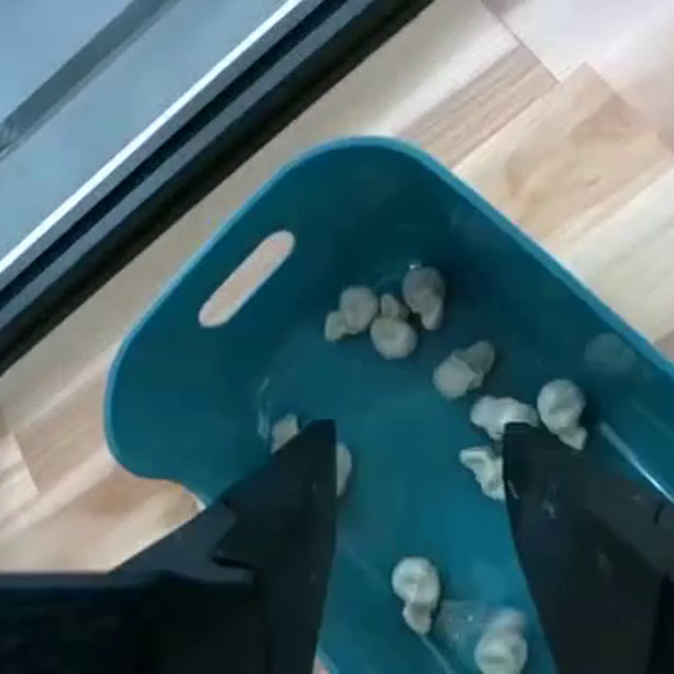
fingers-to-blue tray at pixel [409, 459] vertical offset, gripper frame ... Down by 3.8 centimeters.
tool tip to the blue tray at pixel [409, 459] along axis ... 6.0 centimeters.
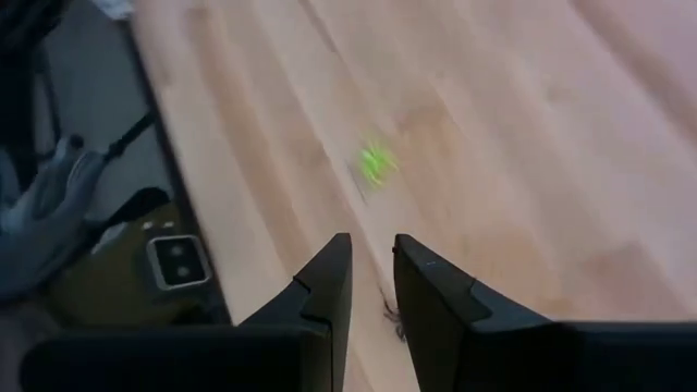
tool tip to the green spider at pixel [375, 163] along axis ... 14.3 centimeters.
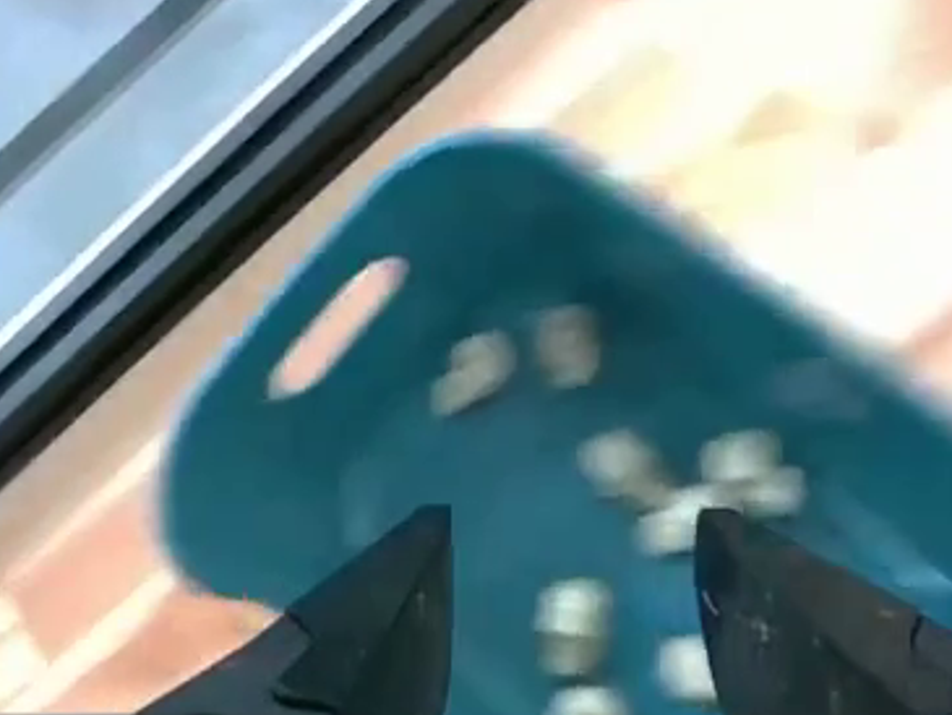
tool tip to the blue tray at pixel [885, 520] along axis ... 5.2 centimeters.
